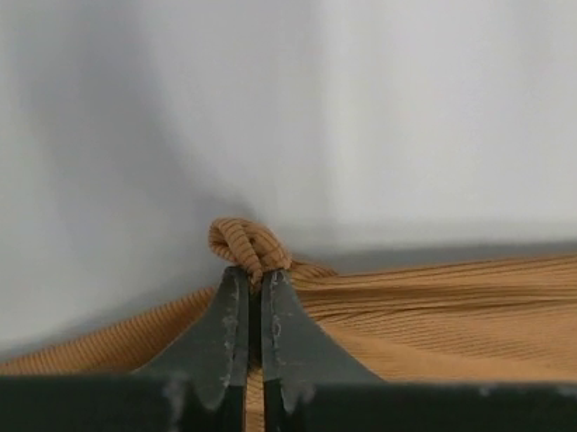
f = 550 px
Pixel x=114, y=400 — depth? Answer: About 0.033 metres from the camera.
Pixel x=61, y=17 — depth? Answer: About 0.131 metres from the camera.
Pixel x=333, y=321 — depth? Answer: About 0.163 metres from the camera.
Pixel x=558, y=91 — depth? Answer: About 0.157 metres from the camera.
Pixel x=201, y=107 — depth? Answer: About 0.143 metres from the camera.
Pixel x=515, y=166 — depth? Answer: About 0.162 metres from the camera.
